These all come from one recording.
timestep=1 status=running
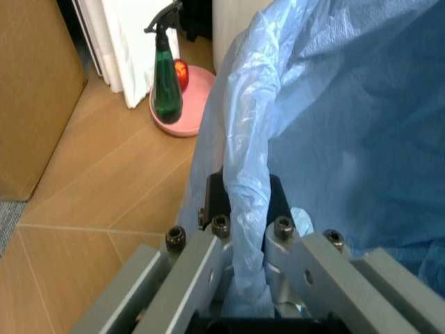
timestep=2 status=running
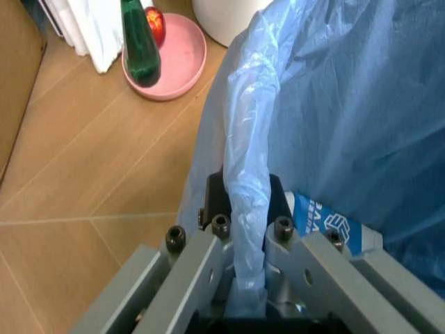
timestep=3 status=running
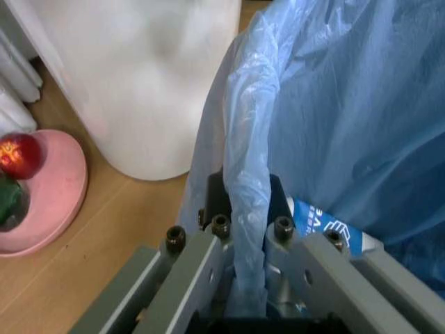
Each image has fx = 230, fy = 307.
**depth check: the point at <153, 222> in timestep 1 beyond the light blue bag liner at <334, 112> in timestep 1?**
yes

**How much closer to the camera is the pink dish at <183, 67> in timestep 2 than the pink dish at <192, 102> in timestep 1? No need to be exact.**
10 centimetres

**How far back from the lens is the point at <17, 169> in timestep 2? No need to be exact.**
roughly 47 centimetres

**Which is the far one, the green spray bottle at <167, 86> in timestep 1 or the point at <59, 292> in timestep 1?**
the green spray bottle at <167, 86> in timestep 1

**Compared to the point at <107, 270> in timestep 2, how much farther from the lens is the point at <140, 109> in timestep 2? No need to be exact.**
roughly 12 centimetres

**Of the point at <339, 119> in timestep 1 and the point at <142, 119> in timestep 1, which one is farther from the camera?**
the point at <142, 119> in timestep 1

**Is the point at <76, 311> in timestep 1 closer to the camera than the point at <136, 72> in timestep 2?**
yes

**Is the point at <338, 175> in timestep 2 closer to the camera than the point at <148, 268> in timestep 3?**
no

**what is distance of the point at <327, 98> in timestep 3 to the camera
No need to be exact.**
roughly 18 centimetres

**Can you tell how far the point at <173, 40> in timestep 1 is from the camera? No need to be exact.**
roughly 65 centimetres

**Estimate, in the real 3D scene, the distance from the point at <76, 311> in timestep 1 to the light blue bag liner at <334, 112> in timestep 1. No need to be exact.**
roughly 49 centimetres

